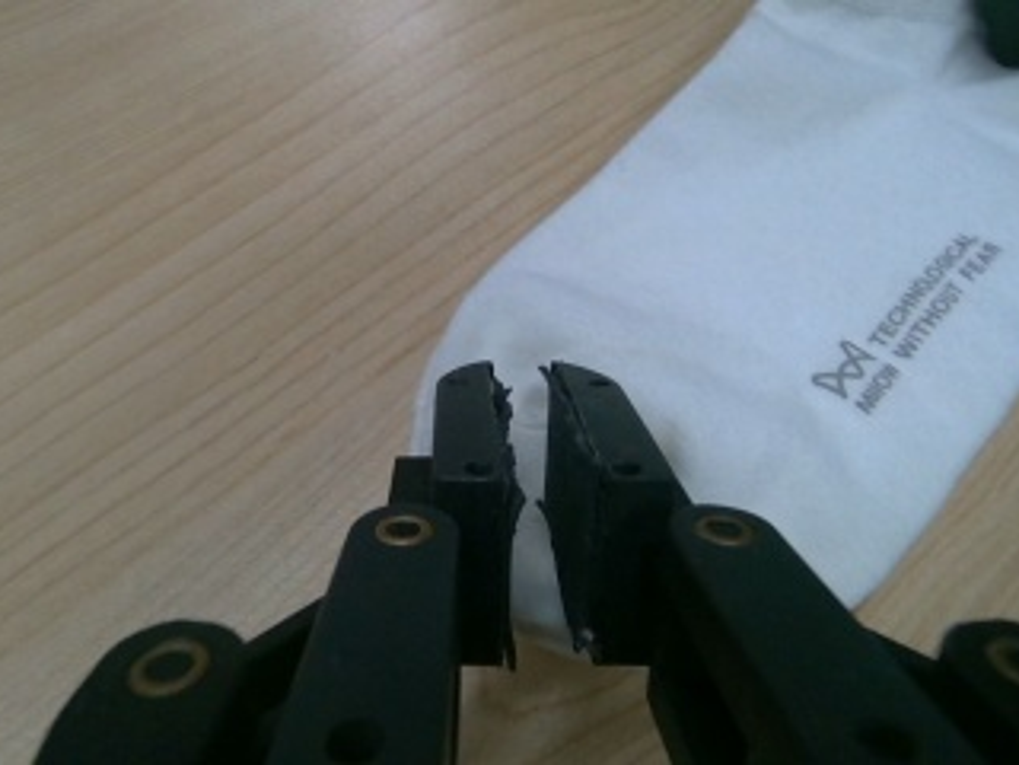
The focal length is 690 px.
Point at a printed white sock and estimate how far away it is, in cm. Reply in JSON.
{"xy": [816, 266], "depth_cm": 11.6}
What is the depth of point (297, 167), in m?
0.156
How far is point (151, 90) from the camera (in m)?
0.171
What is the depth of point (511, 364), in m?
0.105
